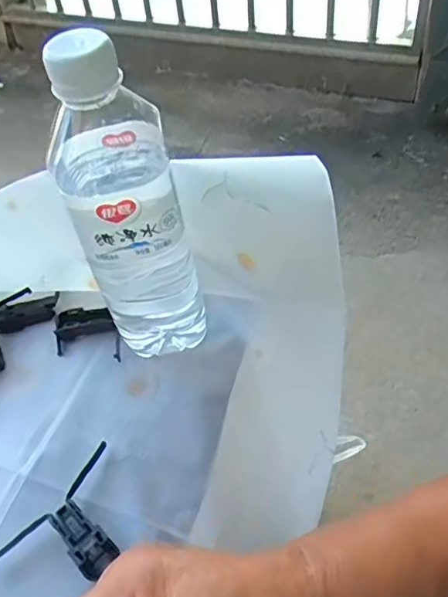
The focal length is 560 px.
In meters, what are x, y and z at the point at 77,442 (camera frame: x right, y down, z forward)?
(-0.092, 0.091, 0.356)

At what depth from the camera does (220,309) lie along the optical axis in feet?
1.323

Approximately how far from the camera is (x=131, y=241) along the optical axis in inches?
11.93

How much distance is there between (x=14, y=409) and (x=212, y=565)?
0.202m

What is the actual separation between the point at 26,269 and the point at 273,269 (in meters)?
0.191

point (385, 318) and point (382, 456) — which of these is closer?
point (382, 456)

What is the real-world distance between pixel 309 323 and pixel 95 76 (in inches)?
7.49

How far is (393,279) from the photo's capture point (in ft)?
3.726

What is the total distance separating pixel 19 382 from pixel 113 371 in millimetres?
67

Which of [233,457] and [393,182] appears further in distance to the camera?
[393,182]

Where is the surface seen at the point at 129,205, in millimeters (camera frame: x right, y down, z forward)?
(-48, -48, 285)

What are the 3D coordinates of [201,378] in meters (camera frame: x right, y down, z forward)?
(-0.015, 0.054, 0.379)

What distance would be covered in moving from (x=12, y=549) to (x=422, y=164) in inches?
52.91

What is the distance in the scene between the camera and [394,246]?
1.203 meters

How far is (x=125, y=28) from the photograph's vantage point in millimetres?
1807

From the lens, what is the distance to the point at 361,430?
916mm

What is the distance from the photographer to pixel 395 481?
0.852 meters

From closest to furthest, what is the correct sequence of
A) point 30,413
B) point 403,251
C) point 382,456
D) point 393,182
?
point 30,413 < point 382,456 < point 403,251 < point 393,182

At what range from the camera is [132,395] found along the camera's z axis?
0.374 metres

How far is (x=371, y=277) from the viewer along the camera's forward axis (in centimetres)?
115.0

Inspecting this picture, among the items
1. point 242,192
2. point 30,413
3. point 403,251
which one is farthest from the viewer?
point 403,251

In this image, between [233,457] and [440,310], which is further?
[440,310]

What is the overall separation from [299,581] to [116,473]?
0.465 ft
